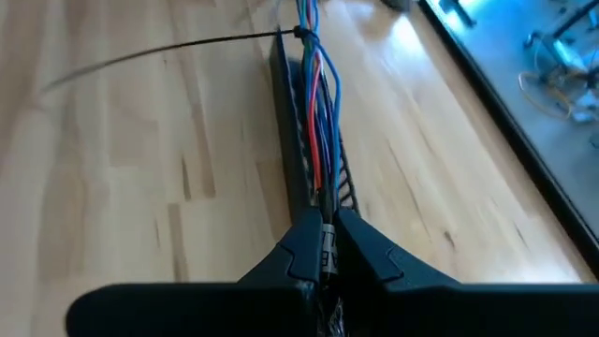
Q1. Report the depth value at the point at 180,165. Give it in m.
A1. 0.280m

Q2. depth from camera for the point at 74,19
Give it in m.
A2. 0.321m

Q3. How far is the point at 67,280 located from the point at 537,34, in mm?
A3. 4203mm

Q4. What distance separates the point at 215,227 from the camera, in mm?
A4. 263mm

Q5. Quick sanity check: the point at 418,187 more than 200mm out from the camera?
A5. Yes

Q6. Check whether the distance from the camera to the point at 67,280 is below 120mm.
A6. No

